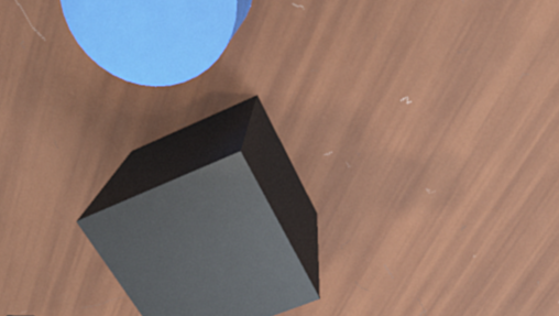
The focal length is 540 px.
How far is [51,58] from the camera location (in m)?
0.147

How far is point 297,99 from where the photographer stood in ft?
0.485

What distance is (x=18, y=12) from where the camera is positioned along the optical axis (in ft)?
0.467

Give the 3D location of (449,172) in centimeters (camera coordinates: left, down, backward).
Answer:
(-4.9, 0.4, -15.4)

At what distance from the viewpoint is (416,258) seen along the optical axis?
0.544 ft

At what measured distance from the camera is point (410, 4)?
0.137m

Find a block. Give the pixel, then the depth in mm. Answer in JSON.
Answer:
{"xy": [208, 228], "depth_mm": 119}

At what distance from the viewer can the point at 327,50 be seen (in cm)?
14.2

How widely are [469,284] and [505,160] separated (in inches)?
1.68

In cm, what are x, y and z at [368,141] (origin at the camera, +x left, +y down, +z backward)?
(-2.5, -0.5, -15.2)

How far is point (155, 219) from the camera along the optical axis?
118 mm

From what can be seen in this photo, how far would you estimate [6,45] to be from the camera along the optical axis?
0.479 feet
